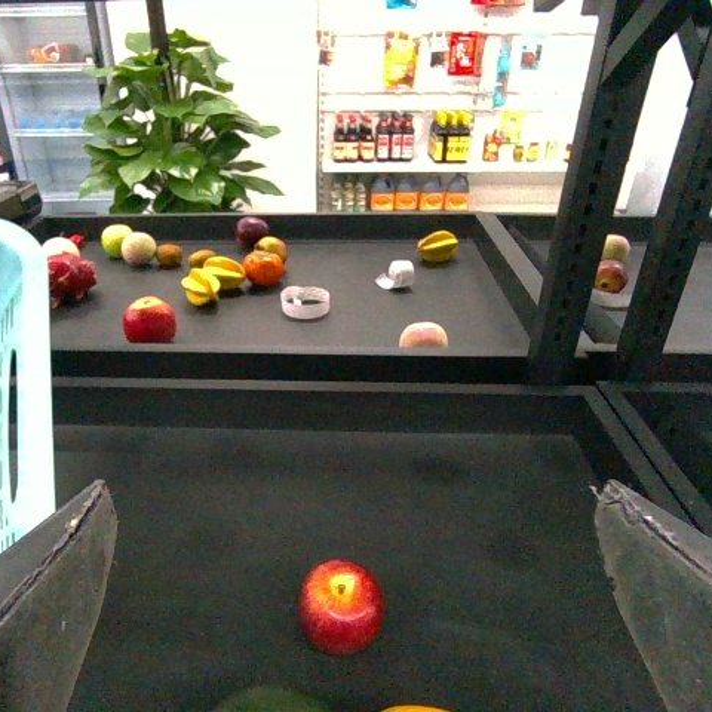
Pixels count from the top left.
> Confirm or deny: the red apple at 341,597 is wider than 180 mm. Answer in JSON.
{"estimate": false}
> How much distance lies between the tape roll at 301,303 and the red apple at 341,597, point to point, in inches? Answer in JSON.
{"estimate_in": 26.7}
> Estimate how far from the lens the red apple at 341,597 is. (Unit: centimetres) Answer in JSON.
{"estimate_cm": 53.6}
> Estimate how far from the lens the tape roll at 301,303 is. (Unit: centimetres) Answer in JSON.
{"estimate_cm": 113.0}
